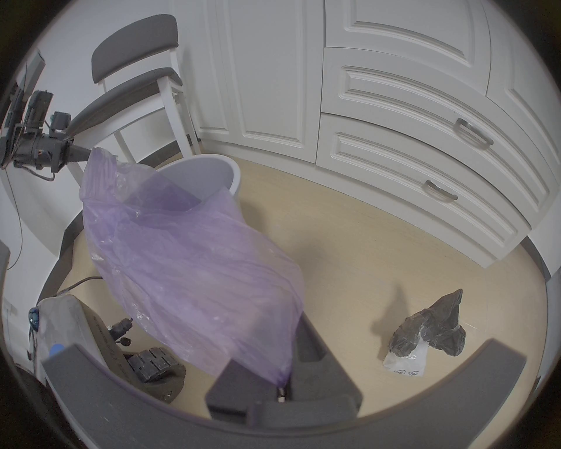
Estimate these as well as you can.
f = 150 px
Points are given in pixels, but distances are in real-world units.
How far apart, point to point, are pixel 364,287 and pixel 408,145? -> 37.3 centimetres
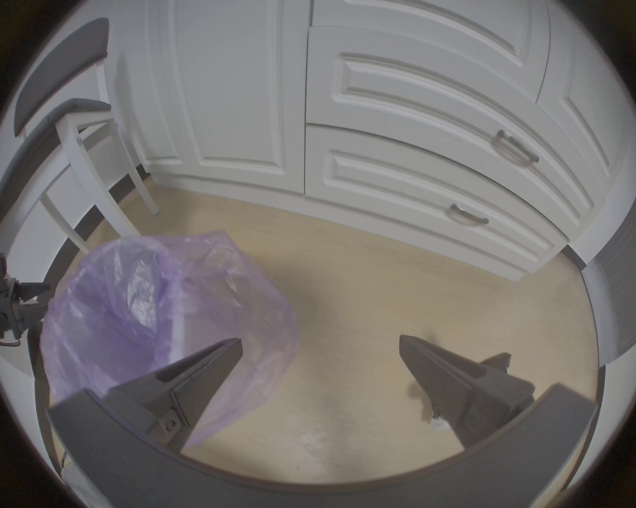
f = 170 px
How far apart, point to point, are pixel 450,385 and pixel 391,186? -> 37.2 centimetres
